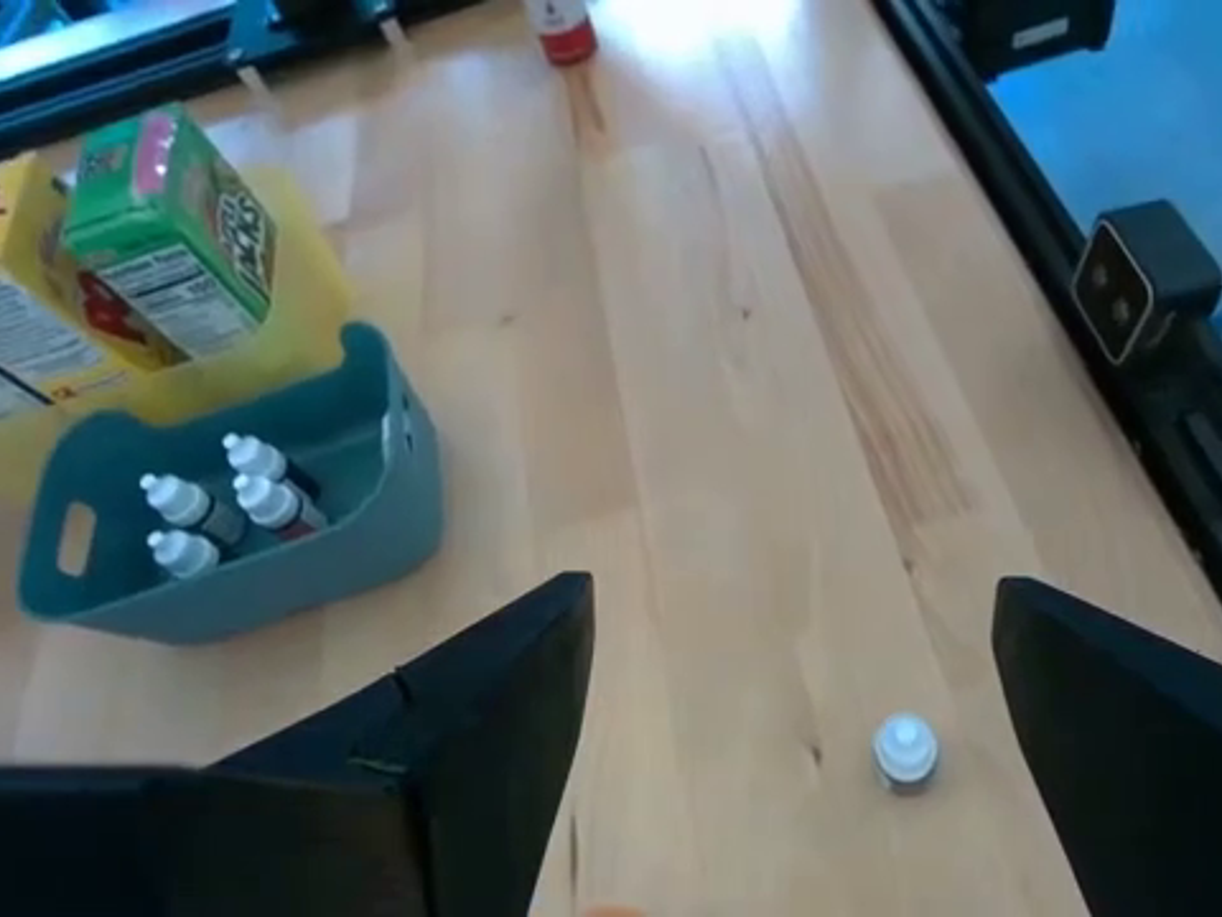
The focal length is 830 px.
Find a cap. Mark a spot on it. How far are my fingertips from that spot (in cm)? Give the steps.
Where the fingertips would meet: at (792, 610), depth ≈ 11.0 cm
Cap: at (902, 742), depth ≈ 23.4 cm
Forward = object depth - fingertip depth = 23.4 - 11.0 = 12.4 cm
Right of the fingertips ≈ 4.3 cm
Down from the fingertips ≈ 6.0 cm
Distance = √(forward² + right² + down²) = √(12.4² + 4.3² + 6.0²) = 14.4 cm
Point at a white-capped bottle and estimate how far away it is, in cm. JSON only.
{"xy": [184, 551], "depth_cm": 32.5}
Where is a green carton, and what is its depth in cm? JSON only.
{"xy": [174, 230], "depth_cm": 31.4}
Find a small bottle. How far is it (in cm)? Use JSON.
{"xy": [179, 497], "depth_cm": 34.2}
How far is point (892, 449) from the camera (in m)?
0.332
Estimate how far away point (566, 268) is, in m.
0.422
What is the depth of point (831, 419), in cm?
34.5
